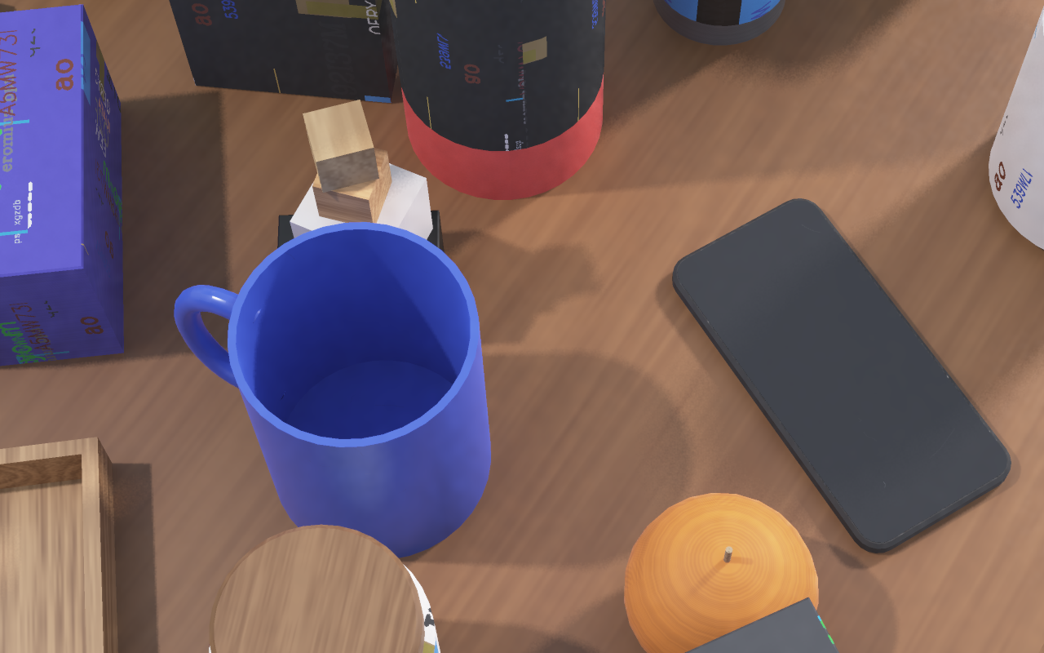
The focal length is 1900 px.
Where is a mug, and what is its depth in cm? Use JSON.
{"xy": [356, 373], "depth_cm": 79.1}
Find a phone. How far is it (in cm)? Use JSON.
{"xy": [841, 375], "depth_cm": 78.1}
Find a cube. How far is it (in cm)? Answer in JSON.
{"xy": [341, 145], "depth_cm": 70.2}
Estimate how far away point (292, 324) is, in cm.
73.7
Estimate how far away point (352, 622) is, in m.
0.63
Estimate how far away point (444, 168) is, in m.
0.82
